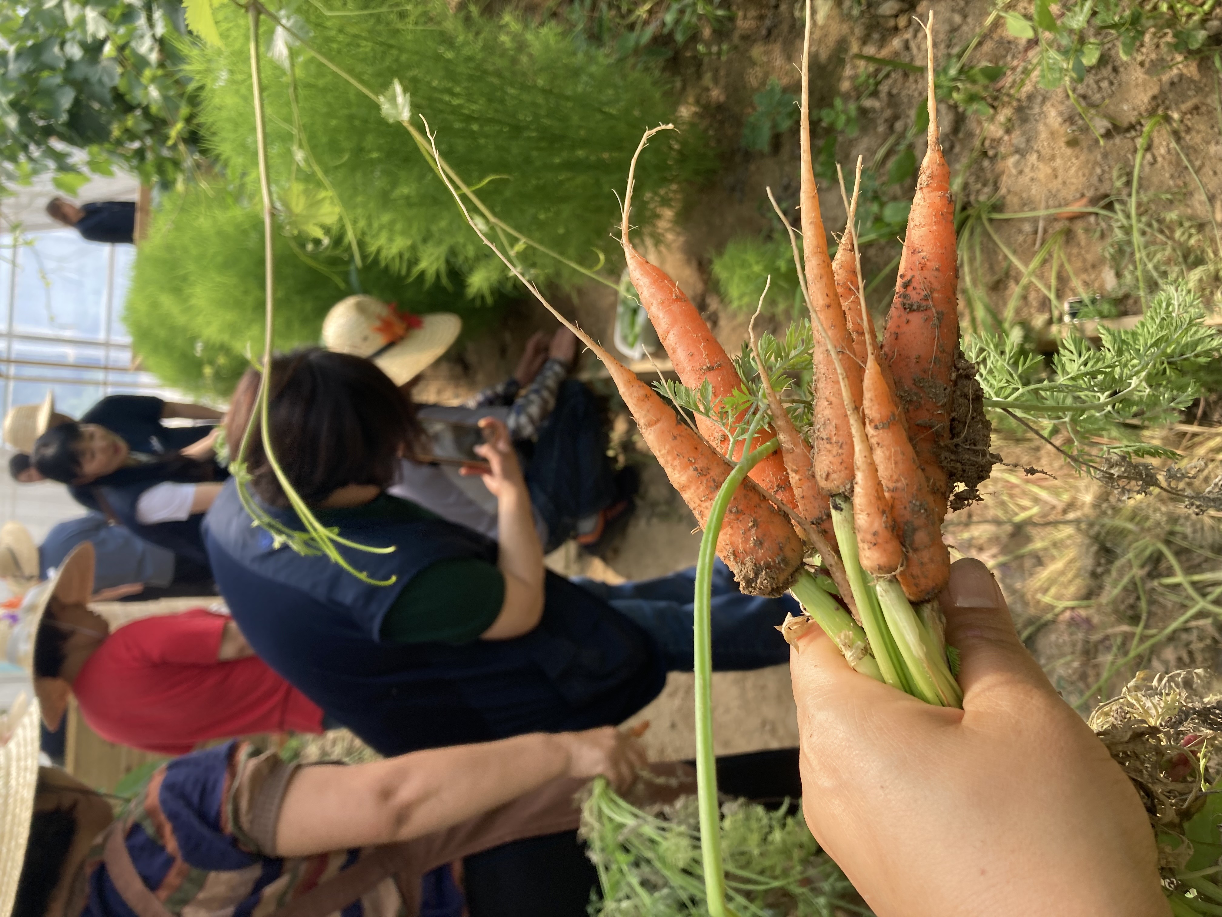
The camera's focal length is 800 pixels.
Q: Camera distance of the smartphone seen at x=450, y=443?
A: Roughly 1.62 m
Q: How far away from the viewer does the straw hat seen at x=389, y=335 sit?
A: Roughly 1.63 m
Q: How far do you reckon the straw hat seen at x=389, y=335 is from the smartphone seen at x=450, y=443?
A: Roughly 0.25 m
